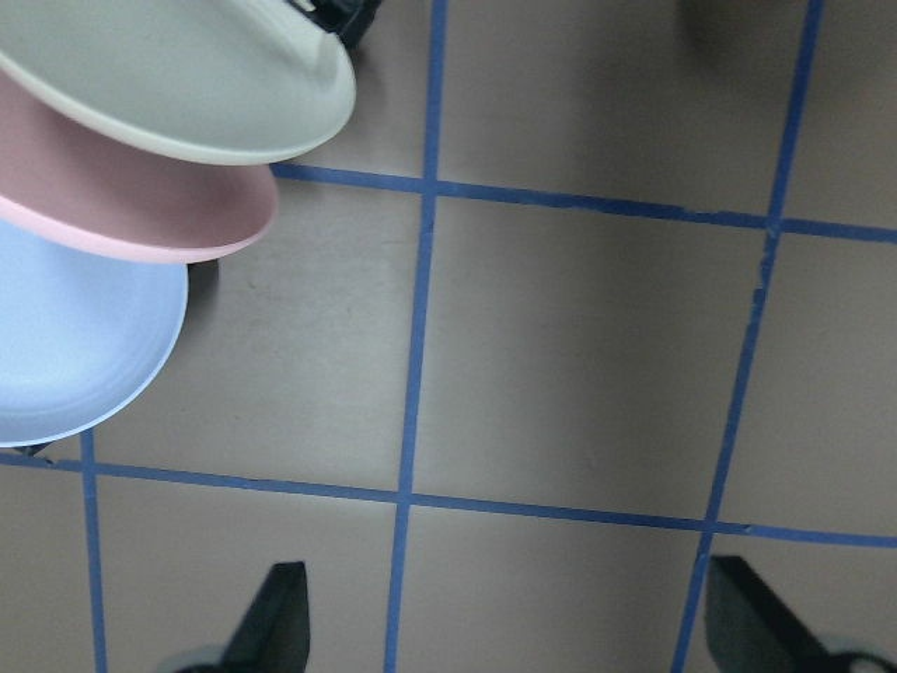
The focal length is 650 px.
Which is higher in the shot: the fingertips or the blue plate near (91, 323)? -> the blue plate near (91, 323)
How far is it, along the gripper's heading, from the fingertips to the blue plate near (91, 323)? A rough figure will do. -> 281 millimetres
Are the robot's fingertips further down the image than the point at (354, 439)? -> yes
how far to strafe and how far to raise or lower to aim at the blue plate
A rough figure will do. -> left by 258 millimetres, up by 36 millimetres
